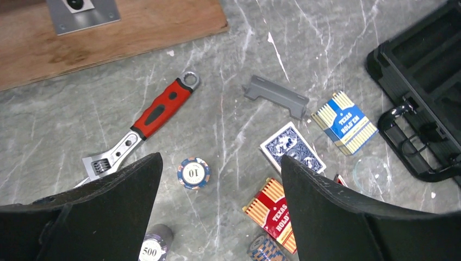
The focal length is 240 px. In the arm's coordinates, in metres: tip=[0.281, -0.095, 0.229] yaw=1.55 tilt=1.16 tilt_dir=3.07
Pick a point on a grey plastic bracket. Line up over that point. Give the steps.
Grey plastic bracket: at (261, 88)
Going straight down, the gripper lands at: (210, 177)
Gap right in the image ≈ 0.082 m
Gap up in the image ≈ 0.153 m
Image right, in the arm's axes = (cos(yaw), sin(yaw)) = (cos(1.55), sin(1.55)) = (0.021, 1.000)
Image up, in the arm's axes = (-sin(yaw), cos(yaw)) = (-1.000, 0.021)
Move = gap right × image right + gap up × image up = 0.082 × (0.021, 1.000) + 0.153 × (-1.000, 0.021) = (-0.151, 0.085) m
Target = tip + move = (0.281, -0.095) + (-0.151, 0.085) = (0.130, -0.010) m
Distance to move = √((-0.151)² + 0.085²) = 0.173 m
Lined up before moving (within 0.02 m)? 0.173 ≥ 0.02, so no
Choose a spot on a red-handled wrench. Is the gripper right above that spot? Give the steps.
Red-handled wrench: at (103, 163)
Going straight down, the gripper lands at: (210, 177)
Gap right in the image ≈ -0.152 m
Gap up in the image ≈ 0.021 m
Image right, in the arm's axes = (cos(yaw), sin(yaw)) = (cos(1.55), sin(1.55)) = (0.021, 1.000)
Image up, in the arm's axes = (-sin(yaw), cos(yaw)) = (-1.000, 0.021)
Move = gap right × image right + gap up × image up = -0.152 × (0.021, 1.000) + 0.021 × (-1.000, 0.021) = (-0.024, -0.152) m
Target = tip + move = (0.281, -0.095) + (-0.024, -0.152) = (0.257, -0.247) m
Distance to move = √((-0.024)² + (-0.152)²) = 0.154 m
Lined up (within 0.02 m)? 0.154 ≥ 0.02, so no
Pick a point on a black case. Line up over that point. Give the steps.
Black case: at (413, 63)
Going straight down, the gripper lands at: (210, 177)
Gap right in the image ≈ 0.337 m
Gap up in the image ≈ 0.198 m
Image right, in the arm's axes = (cos(yaw), sin(yaw)) = (cos(1.55), sin(1.55)) = (0.021, 1.000)
Image up, in the arm's axes = (-sin(yaw), cos(yaw)) = (-1.000, 0.021)
Move = gap right × image right + gap up × image up = 0.337 × (0.021, 1.000) + 0.198 × (-1.000, 0.021) = (-0.191, 0.341) m
Target = tip + move = (0.281, -0.095) + (-0.191, 0.341) = (0.090, 0.246) m
Distance to move = √((-0.191)² + 0.341²) = 0.391 m
Lined up before moving (within 0.02 m)? 0.391 ≥ 0.02, so no
